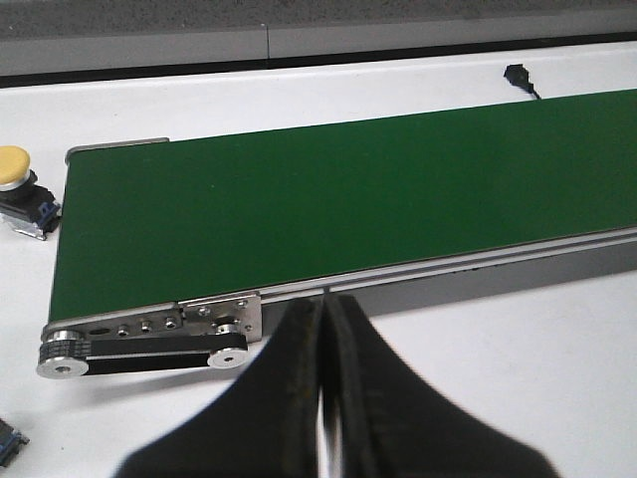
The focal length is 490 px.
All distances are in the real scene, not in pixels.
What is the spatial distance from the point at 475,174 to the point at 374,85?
0.731 feet

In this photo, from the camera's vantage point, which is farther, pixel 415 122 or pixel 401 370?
pixel 415 122

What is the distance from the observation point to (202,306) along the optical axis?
0.314m

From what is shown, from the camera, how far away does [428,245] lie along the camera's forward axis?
1.139 ft

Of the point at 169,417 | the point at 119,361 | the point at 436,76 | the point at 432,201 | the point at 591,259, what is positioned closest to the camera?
the point at 119,361

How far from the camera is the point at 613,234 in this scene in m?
0.368

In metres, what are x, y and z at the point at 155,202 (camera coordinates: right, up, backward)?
(-0.121, 0.011, -0.361)

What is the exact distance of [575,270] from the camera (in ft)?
1.384

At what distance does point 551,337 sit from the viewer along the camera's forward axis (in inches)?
15.07

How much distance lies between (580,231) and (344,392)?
1.109 ft

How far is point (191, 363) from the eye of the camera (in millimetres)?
327

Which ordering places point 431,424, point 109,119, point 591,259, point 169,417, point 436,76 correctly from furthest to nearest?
1. point 436,76
2. point 109,119
3. point 591,259
4. point 169,417
5. point 431,424

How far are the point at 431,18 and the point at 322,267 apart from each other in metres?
0.381

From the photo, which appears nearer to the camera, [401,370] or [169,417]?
[401,370]

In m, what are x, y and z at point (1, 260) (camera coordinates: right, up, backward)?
(-0.262, -0.036, -0.406)

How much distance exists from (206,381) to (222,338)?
0.164ft

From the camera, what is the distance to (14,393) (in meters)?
0.340

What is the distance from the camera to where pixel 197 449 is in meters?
0.061

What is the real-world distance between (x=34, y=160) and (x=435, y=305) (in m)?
0.398

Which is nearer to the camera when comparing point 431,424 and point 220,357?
point 431,424

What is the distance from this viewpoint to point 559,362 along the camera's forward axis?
1.213 feet

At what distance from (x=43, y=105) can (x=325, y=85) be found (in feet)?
1.006

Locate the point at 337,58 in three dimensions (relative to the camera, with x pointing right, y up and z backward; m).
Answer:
(0.022, 0.192, -0.594)
